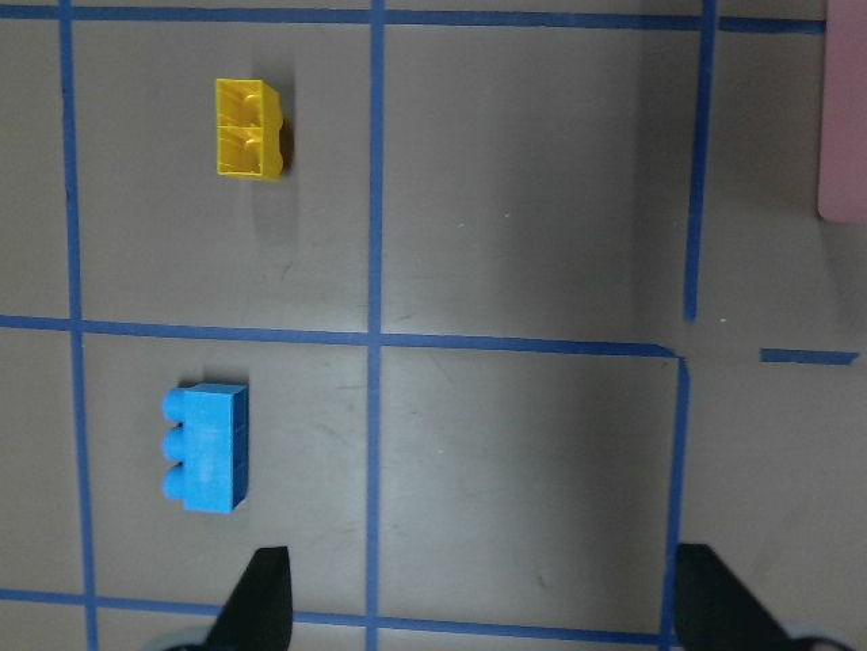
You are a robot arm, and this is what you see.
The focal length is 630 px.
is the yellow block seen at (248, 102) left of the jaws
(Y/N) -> Y
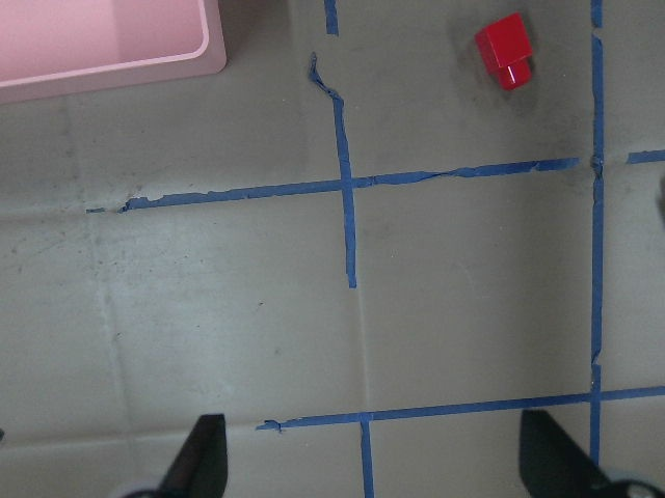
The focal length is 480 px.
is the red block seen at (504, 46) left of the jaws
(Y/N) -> N
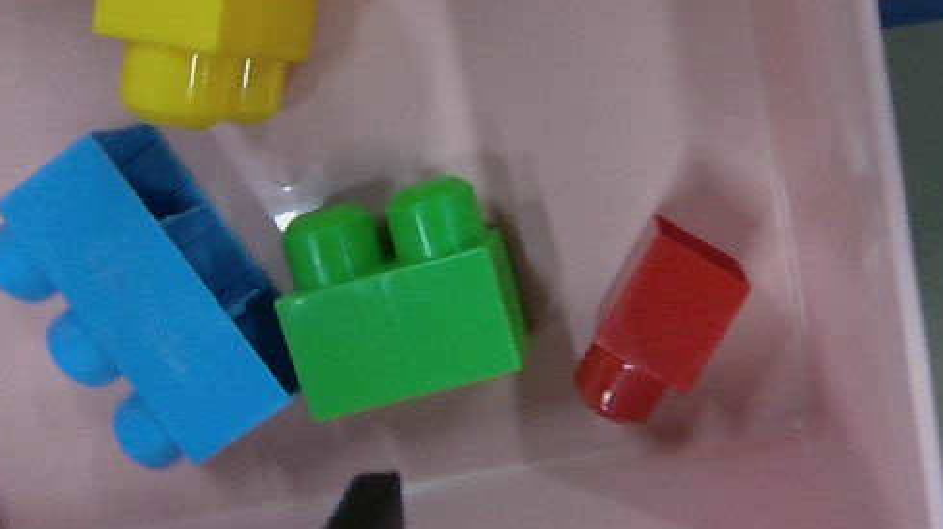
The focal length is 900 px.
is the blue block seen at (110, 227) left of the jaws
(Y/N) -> Y
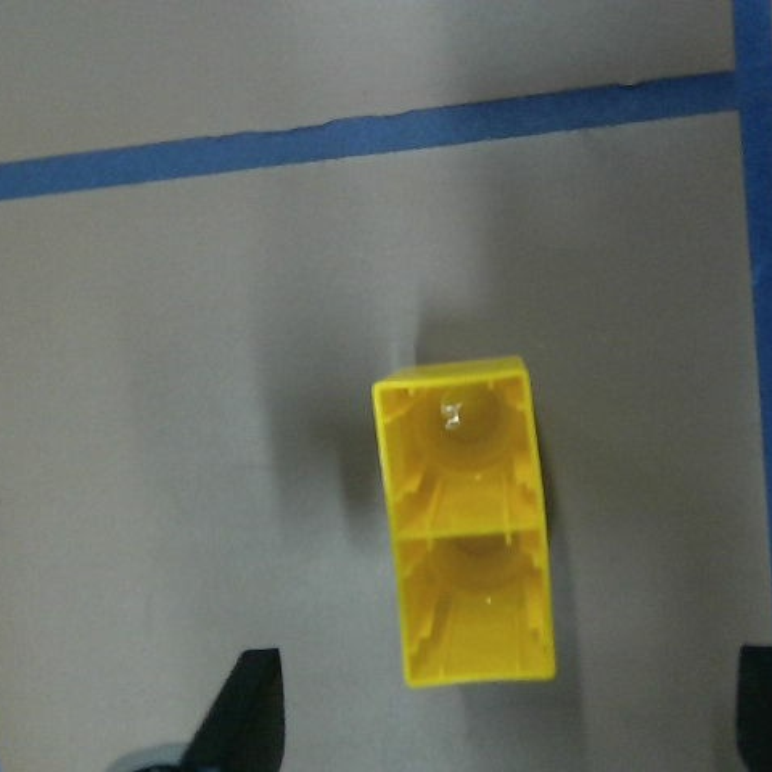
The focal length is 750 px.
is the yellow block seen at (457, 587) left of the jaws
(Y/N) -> Y
